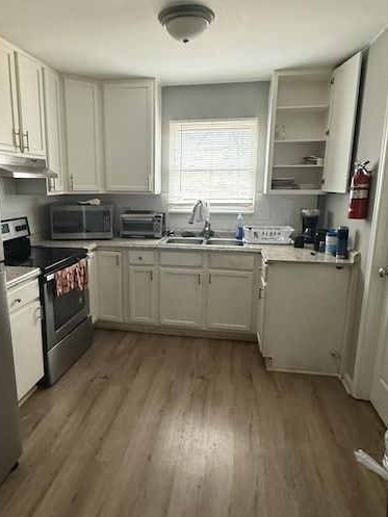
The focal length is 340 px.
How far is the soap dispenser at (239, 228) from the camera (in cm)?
348.4
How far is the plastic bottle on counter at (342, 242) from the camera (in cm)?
261.1
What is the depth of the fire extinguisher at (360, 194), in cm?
233.6
